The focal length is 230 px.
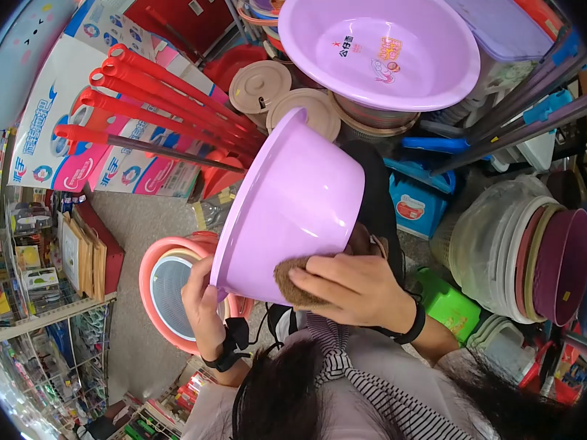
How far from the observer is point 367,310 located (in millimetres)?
189

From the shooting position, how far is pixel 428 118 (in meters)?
0.54

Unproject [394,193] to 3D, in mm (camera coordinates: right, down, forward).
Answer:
(374, -96, 765)

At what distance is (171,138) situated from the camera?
0.59 meters

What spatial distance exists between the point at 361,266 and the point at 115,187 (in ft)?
2.34

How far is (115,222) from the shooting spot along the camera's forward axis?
3.418ft

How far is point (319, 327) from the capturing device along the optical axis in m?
0.32

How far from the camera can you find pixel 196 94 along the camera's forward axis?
0.37 m

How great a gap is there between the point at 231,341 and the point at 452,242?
0.58 metres

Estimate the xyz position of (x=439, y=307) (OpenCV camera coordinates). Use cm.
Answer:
(45.6, 27.4, 55.2)

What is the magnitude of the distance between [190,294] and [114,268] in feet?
3.90

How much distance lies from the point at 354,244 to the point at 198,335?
0.24 metres

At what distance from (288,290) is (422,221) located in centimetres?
73.8

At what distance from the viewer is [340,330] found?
0.32 meters

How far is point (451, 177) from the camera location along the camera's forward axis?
65.1 cm

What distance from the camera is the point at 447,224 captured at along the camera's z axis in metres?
0.66

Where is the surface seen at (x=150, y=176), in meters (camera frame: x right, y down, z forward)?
(-0.484, -0.148, 0.640)
